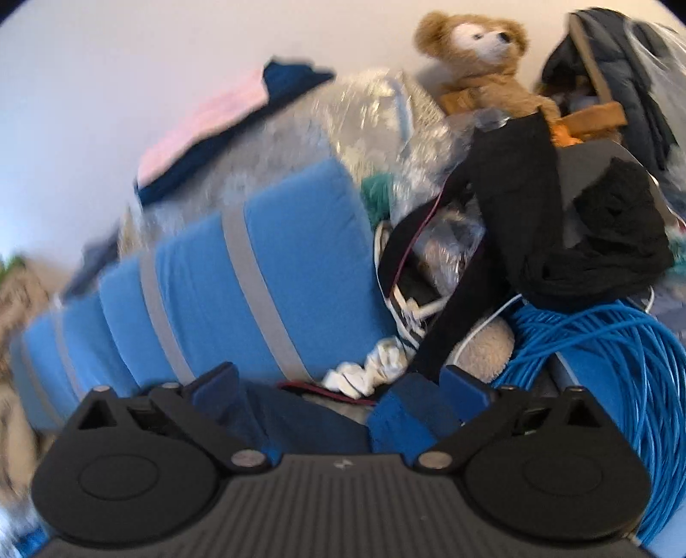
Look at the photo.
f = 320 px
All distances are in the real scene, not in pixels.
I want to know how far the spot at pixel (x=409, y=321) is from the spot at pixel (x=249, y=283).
256 mm
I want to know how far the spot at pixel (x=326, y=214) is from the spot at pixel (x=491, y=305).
272 mm
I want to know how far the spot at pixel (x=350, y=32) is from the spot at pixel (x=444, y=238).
591 mm
